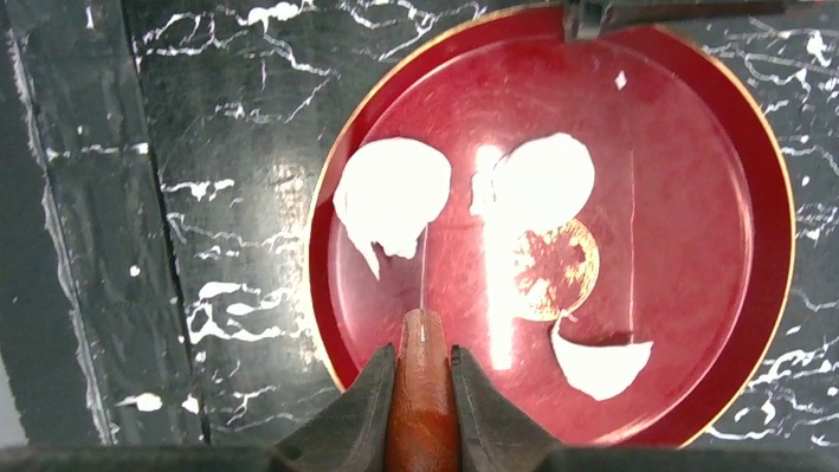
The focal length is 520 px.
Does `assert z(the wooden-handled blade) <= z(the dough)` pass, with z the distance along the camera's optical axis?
yes
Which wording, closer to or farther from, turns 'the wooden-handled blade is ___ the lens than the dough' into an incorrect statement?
farther from
